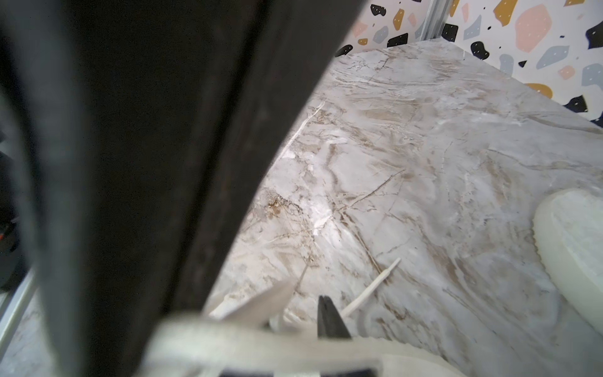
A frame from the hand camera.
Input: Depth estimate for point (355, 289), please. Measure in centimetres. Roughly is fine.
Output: 19 centimetres
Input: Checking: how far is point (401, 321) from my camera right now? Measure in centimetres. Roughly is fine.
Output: 17 centimetres
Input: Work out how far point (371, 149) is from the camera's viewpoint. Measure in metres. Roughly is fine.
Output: 0.29 metres
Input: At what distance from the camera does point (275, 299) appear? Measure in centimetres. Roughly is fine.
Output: 18 centimetres
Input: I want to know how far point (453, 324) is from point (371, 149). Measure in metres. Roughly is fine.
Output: 0.20 metres
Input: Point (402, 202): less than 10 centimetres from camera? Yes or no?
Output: No
